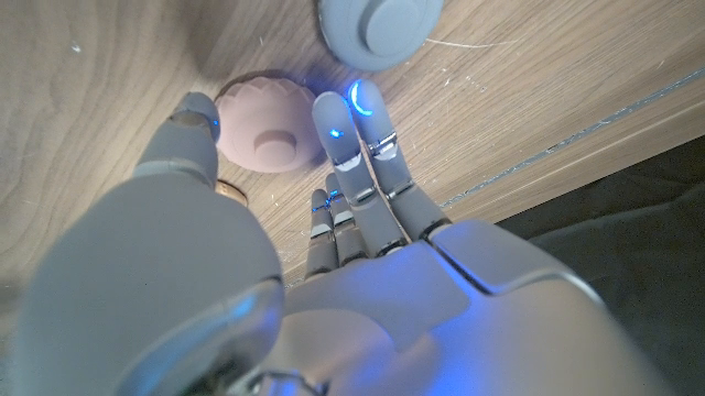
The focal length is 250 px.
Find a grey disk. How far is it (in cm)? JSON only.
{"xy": [379, 26], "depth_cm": 10.9}
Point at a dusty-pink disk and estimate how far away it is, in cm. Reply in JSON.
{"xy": [264, 124], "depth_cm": 14.9}
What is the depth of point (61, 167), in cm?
16.5
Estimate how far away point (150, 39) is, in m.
0.116
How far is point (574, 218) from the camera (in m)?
0.481
